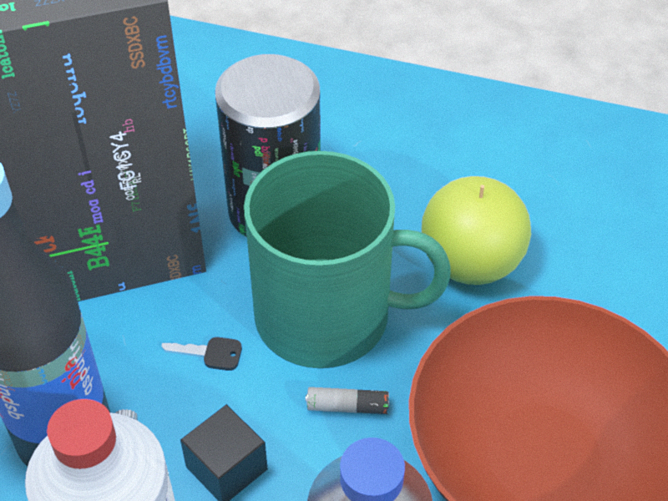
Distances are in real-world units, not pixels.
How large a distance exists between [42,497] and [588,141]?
19.38 inches

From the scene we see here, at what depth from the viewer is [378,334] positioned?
2.394 feet

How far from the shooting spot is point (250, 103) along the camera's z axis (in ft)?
2.298

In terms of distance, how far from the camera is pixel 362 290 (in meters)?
0.672

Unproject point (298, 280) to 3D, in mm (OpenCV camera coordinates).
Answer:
(-20, 17, 654)

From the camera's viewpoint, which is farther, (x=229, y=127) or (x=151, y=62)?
(x=229, y=127)

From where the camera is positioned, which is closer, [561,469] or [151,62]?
[151,62]

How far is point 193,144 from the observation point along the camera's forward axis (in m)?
0.848

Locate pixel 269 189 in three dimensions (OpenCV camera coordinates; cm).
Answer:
(-4.0, -3.8, 69.7)

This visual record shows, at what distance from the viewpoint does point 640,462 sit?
0.669 m

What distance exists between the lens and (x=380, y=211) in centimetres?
70.0

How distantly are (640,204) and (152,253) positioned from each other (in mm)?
347

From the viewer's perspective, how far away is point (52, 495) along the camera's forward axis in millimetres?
541

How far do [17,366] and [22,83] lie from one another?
0.150 meters

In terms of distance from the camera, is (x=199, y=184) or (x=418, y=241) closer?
(x=418, y=241)

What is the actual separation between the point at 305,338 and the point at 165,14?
217mm

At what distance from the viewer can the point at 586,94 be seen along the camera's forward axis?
193.5cm

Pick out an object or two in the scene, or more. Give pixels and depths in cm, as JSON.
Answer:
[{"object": "battery", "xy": [347, 400], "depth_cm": 69.4}, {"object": "key", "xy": [211, 352], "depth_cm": 72.7}]
